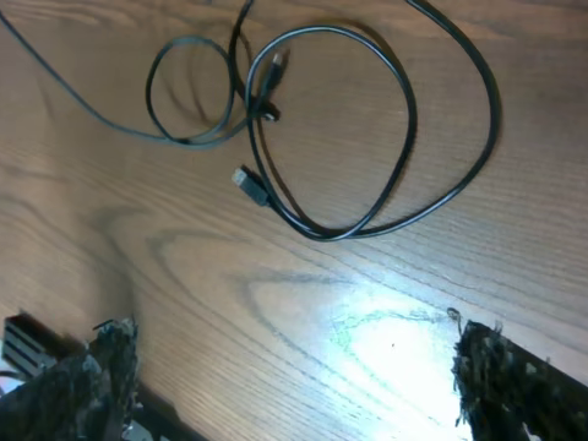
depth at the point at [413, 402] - 28.4 cm
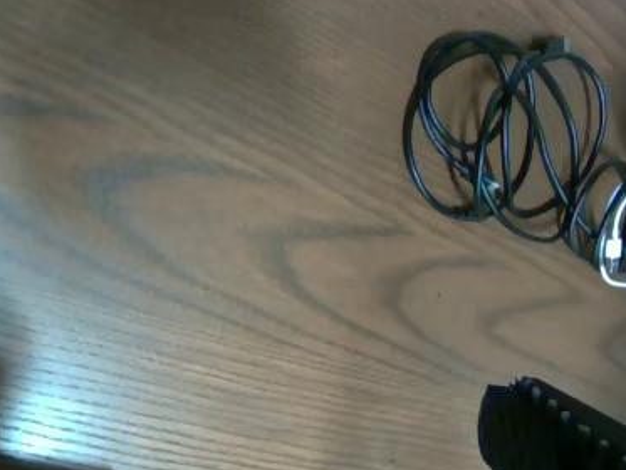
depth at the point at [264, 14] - 31.5 cm
